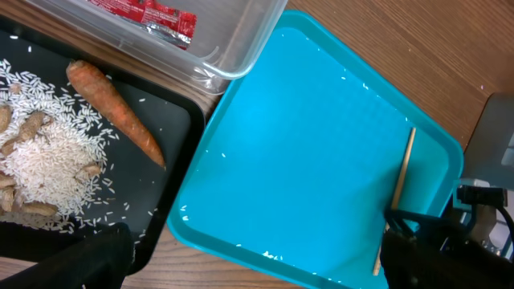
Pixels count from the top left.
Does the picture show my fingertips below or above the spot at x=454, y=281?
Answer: In the picture, the fingertips are above the spot at x=454, y=281.
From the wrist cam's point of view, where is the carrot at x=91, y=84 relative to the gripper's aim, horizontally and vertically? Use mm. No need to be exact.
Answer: About 150 mm left and 19 mm up.
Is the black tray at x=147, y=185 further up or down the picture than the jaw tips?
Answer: In the picture, the black tray at x=147, y=185 appears further up.
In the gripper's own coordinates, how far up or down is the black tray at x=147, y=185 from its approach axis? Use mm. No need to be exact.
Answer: Go 92 mm down.
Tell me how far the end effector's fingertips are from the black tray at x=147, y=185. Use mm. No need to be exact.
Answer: I estimate 224 mm.
